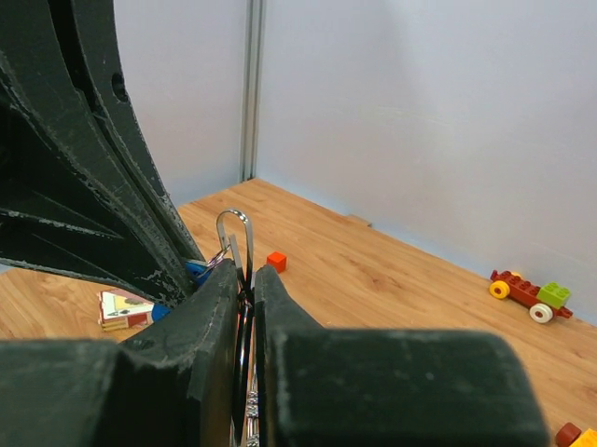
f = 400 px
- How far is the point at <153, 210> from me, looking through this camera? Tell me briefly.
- 13.1 cm, roughly.
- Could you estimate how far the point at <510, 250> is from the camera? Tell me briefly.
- Somewhere near 70.1 cm.
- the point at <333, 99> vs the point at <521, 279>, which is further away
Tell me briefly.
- Probably the point at <333, 99>.
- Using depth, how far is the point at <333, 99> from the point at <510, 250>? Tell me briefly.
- Looks like 42.8 cm.
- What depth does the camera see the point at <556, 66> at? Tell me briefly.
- About 58.3 cm from the camera.
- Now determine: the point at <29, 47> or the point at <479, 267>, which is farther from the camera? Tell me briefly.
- The point at <479, 267>.
